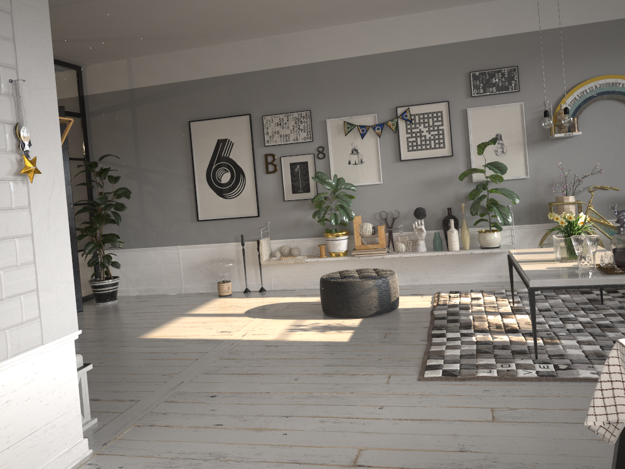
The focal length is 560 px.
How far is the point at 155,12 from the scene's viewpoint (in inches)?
206

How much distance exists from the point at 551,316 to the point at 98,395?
3.33 meters

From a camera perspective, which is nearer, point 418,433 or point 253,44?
point 418,433

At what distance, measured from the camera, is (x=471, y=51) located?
19.3 ft

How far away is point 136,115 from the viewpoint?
695 centimetres

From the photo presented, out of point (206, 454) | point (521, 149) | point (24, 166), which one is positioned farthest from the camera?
point (521, 149)

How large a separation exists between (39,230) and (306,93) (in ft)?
14.4

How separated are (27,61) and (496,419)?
2720mm

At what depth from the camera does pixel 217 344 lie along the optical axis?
14.8 ft

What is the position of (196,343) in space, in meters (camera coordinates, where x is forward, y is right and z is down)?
(4.57, -0.94, 0.88)

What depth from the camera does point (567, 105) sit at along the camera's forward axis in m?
5.66

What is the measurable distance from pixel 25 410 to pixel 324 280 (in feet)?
9.93

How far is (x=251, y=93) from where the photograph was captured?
6.54 meters

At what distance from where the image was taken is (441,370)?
3.39 m

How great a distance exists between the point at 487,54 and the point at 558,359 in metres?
3.63

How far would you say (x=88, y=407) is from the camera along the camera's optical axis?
308 centimetres

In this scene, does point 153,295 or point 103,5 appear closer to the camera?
point 103,5

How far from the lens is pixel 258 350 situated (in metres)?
4.23

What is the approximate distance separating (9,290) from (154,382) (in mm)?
1605

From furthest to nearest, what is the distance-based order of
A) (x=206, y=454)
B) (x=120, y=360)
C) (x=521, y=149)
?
(x=521, y=149) > (x=120, y=360) > (x=206, y=454)

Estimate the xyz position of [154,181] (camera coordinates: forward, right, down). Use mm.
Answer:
(6986, -2001, -667)

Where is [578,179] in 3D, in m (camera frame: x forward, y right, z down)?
(5.64, 2.71, -0.56)

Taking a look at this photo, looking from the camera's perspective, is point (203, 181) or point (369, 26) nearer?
point (369, 26)
